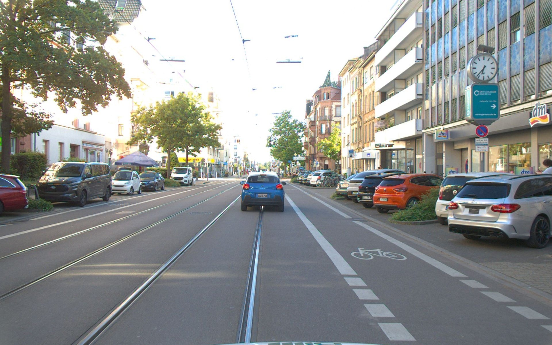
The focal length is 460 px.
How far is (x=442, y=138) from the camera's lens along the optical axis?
30.1 metres

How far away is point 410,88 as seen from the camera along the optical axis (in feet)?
127

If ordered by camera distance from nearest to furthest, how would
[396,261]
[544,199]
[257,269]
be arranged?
[257,269], [396,261], [544,199]

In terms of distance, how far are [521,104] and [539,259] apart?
16.9 meters

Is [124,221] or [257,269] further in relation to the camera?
[124,221]

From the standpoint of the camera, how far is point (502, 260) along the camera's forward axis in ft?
27.0

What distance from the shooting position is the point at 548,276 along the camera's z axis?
6.96 metres

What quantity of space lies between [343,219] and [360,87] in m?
48.4

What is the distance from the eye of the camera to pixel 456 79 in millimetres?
30639

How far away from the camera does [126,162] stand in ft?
162

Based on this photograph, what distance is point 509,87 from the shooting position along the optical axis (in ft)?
78.7

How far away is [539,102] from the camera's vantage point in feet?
66.4

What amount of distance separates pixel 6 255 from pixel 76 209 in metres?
11.5

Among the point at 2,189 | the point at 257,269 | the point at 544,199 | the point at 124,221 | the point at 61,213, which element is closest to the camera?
the point at 257,269

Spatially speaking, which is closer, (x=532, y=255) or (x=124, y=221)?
(x=532, y=255)

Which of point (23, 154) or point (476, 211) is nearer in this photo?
point (476, 211)

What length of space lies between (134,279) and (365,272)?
135 inches

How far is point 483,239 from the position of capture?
10.8m

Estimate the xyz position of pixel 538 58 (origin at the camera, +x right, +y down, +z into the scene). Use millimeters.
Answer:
(11898, -4885, 21434)

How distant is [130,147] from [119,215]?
1538 inches

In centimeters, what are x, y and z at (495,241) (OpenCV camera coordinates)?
(487, 154, 1052)

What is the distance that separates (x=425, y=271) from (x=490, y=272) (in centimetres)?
102

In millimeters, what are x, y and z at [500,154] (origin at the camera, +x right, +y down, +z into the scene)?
(14300, -966, 30131)
